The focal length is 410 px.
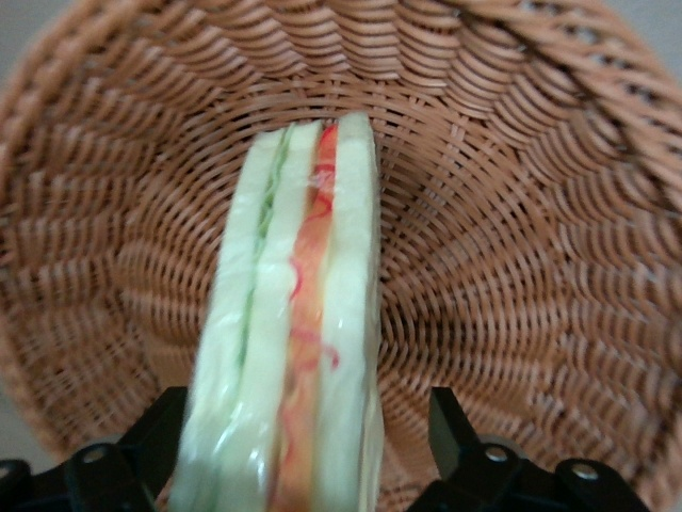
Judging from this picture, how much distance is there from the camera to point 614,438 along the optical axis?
0.17 meters

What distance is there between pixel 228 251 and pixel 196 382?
0.04 metres

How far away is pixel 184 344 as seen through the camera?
0.21m

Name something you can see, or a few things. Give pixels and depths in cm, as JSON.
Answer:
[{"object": "triangular white-bread sandwich", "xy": [293, 351], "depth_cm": 11.4}]

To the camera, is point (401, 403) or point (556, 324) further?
point (401, 403)

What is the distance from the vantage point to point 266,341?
115 millimetres

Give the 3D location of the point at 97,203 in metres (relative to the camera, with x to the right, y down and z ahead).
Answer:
(-0.110, -0.026, 0.183)

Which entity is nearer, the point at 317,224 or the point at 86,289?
the point at 317,224

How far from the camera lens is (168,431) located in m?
0.13

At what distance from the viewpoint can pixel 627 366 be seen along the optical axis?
163mm

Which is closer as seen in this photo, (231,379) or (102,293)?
(231,379)

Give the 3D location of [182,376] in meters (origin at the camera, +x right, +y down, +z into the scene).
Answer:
(-0.087, 0.062, 0.222)

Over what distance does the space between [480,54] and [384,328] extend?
4.69 inches

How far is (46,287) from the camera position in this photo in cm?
18.5

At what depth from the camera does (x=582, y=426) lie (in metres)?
0.18

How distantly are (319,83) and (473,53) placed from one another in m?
0.06

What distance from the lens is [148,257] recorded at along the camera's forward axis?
20.1 centimetres

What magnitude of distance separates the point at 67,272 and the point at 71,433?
8.0 centimetres
